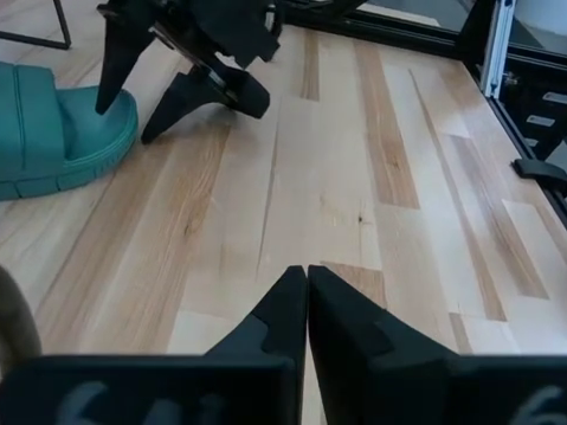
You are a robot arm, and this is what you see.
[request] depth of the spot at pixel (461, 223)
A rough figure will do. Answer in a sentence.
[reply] The spot at pixel (461, 223) sits 33 cm from the camera.
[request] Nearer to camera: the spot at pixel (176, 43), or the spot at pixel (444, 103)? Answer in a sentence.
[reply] Looking at the spot at pixel (176, 43) and the spot at pixel (444, 103), the camera sits closer to the spot at pixel (176, 43).
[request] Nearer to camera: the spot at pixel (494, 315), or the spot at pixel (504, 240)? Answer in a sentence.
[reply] Checking the spot at pixel (494, 315) against the spot at pixel (504, 240), the one with less depth is the spot at pixel (494, 315).
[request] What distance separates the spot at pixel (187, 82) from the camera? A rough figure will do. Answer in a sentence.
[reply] The distance from the camera to the spot at pixel (187, 82) is 33 cm.
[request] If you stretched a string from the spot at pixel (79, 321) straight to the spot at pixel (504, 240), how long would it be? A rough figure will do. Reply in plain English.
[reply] Straight-line distance, the spot at pixel (79, 321) to the spot at pixel (504, 240): 33 cm.
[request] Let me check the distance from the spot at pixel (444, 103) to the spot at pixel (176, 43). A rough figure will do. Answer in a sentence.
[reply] Taking depth into account, the spot at pixel (444, 103) and the spot at pixel (176, 43) are 34 cm apart.
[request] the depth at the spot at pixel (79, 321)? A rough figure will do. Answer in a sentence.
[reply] The spot at pixel (79, 321) sits 21 cm from the camera.
